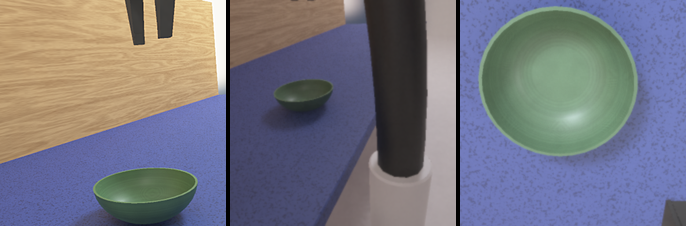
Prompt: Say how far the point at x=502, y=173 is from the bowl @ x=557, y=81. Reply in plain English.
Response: Estimated: 13.8 centimetres.

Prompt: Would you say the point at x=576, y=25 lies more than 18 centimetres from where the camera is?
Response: yes

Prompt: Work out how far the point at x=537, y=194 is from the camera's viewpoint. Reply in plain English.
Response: 41.8 centimetres.

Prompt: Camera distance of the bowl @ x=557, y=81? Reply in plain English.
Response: That's 34.8 centimetres.

